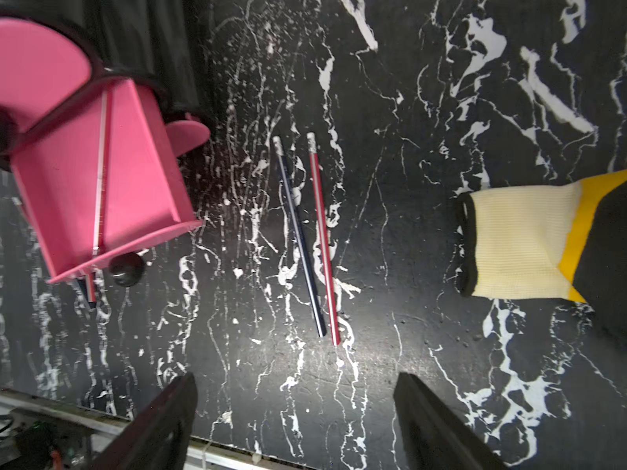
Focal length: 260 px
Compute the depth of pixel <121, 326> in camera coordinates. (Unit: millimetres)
338 millimetres
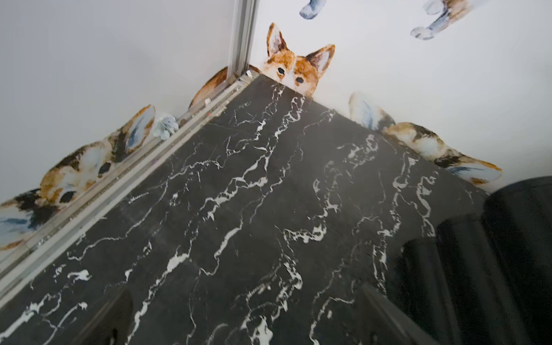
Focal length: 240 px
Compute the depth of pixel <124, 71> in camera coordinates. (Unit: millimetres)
295 millimetres
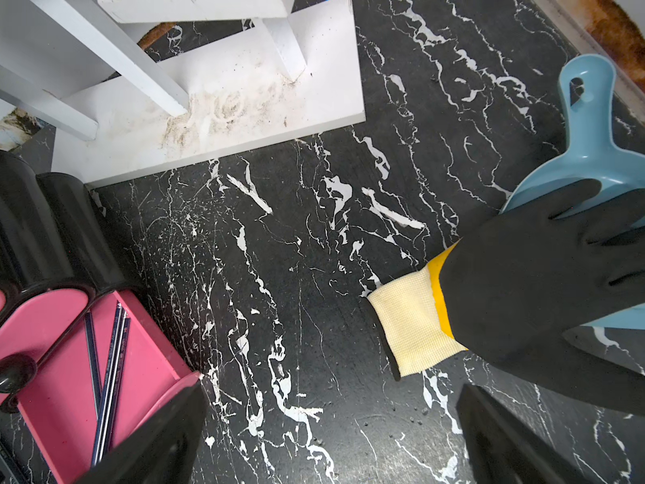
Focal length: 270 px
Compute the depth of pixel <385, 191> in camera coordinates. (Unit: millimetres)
283 millimetres
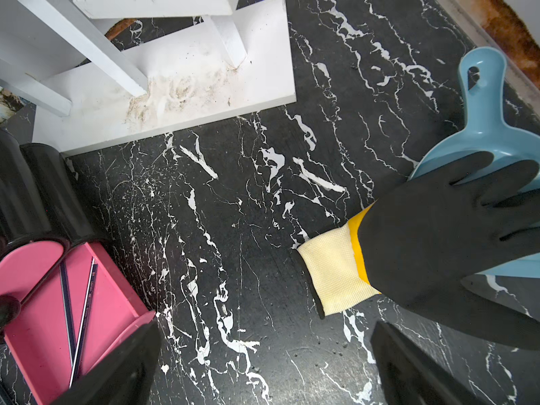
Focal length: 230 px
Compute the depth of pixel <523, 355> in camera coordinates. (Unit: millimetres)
208 millimetres
